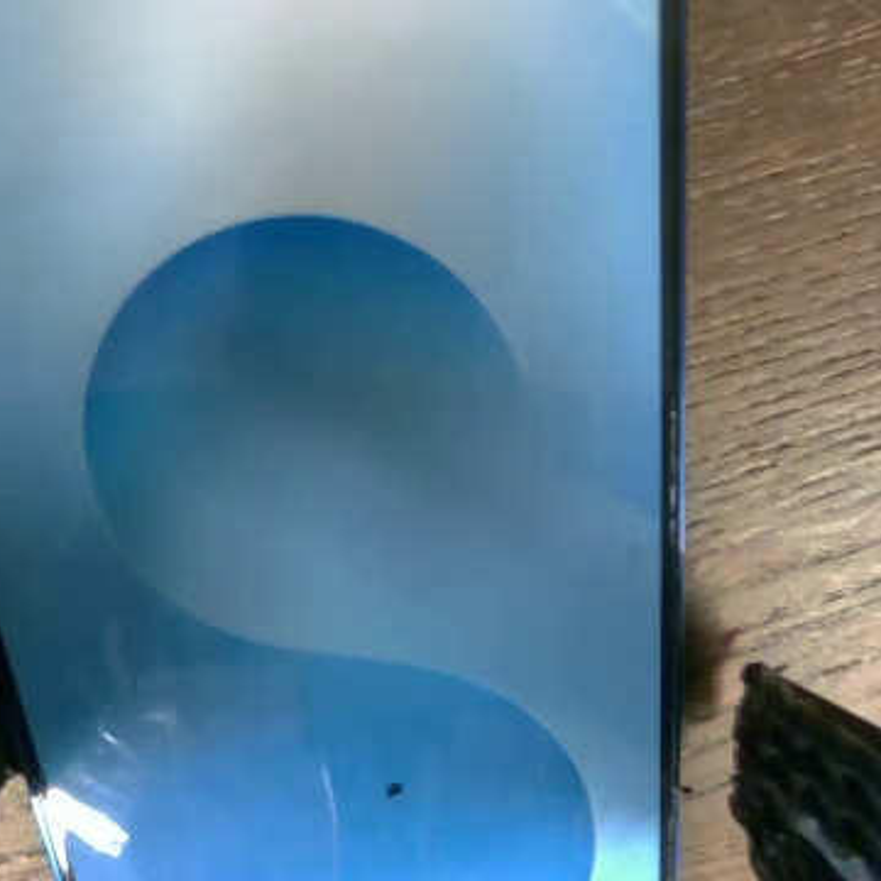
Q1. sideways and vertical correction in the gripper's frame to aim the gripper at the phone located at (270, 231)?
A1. In the gripper's frame, pointing the fingers straight at the phone located at (270, 231) calls for a shift of 9 mm to the left and 57 mm up.

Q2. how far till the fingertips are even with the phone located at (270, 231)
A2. Close to 6 mm.

